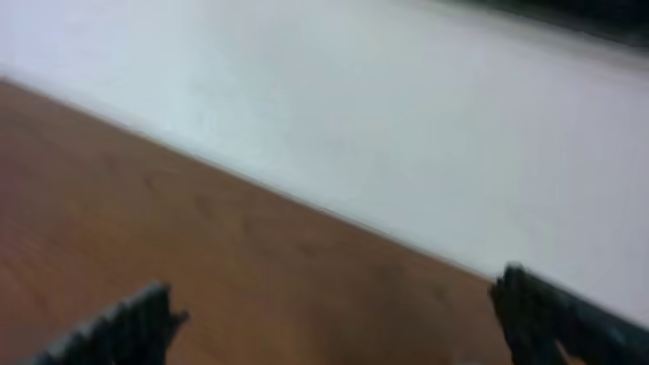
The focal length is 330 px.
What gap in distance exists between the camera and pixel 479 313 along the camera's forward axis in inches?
19.23

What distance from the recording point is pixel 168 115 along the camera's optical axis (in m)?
0.641

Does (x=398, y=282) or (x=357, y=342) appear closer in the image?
(x=357, y=342)

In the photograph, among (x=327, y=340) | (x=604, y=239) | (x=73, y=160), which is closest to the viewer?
(x=327, y=340)

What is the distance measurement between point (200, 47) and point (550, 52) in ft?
1.655

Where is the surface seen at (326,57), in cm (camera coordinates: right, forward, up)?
(0.7, 48.5, 18.2)

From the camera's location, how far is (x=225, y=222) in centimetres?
51.9

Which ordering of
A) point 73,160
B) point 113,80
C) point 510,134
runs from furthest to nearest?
point 113,80 → point 73,160 → point 510,134

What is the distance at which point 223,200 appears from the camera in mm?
555

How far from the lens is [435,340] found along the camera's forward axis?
0.439 m

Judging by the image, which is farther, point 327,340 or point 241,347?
point 327,340

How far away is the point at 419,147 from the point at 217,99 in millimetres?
357

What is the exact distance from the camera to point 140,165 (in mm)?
574

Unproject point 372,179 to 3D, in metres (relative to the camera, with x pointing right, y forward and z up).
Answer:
(0.088, 0.569, 0.001)

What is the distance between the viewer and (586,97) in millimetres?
406

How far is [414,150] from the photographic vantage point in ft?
1.696

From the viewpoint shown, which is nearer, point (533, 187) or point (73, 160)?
point (533, 187)

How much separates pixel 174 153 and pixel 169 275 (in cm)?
27.3

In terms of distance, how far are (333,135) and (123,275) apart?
360mm

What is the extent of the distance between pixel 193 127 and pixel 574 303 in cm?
65.6

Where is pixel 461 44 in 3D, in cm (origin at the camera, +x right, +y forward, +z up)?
(18.2, 42.2, 17.7)

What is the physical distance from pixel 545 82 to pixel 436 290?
0.326 m

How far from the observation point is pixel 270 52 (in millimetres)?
508
